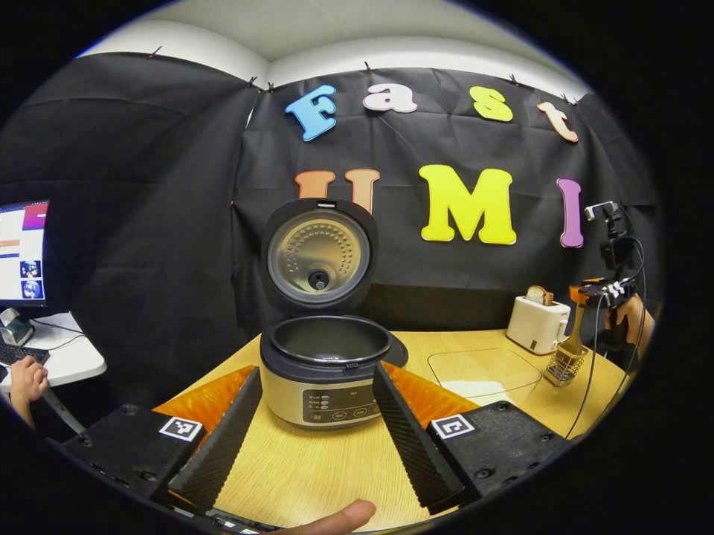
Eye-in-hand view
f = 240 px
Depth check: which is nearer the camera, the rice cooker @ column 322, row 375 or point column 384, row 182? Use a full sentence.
Weighing the rice cooker @ column 322, row 375 against point column 384, row 182 for camera distance, the nearer is the rice cooker @ column 322, row 375.
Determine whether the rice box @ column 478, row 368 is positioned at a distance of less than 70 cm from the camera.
yep
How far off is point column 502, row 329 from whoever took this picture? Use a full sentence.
Measured from the camera, point column 502, row 329 is 71.1 cm away.
